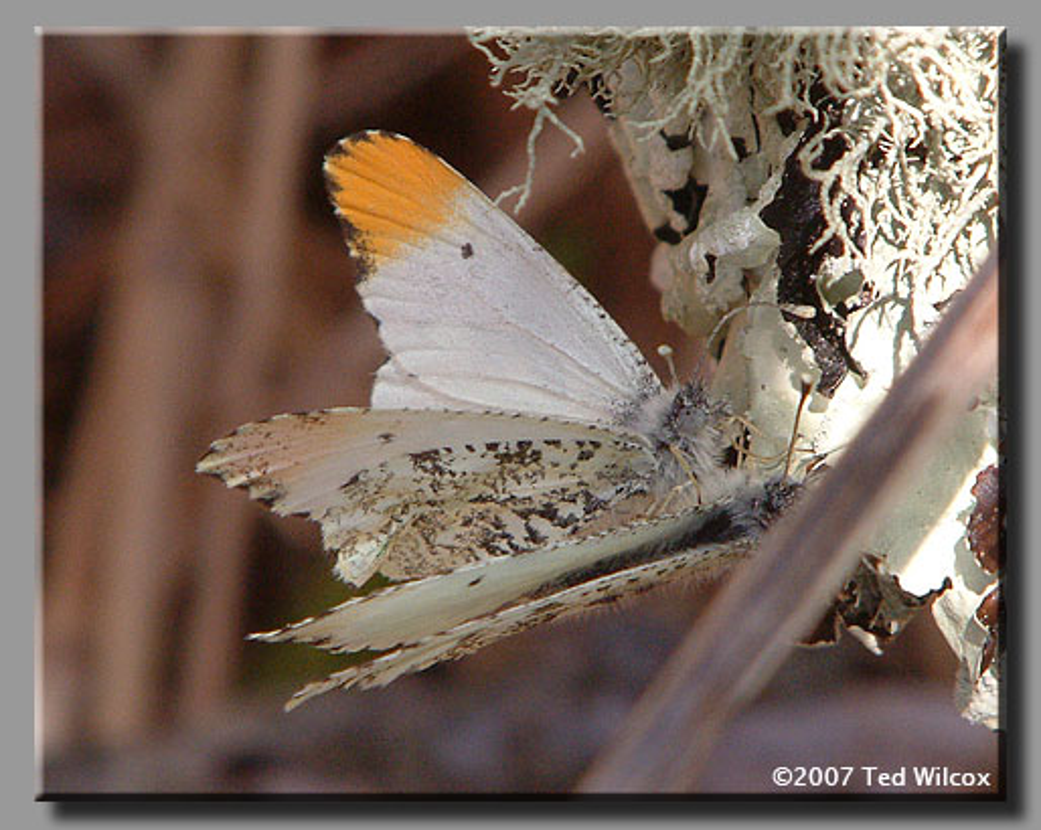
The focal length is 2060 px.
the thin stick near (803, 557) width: 0.004 m
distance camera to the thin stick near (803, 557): 0.084 m
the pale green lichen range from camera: 0.111 m
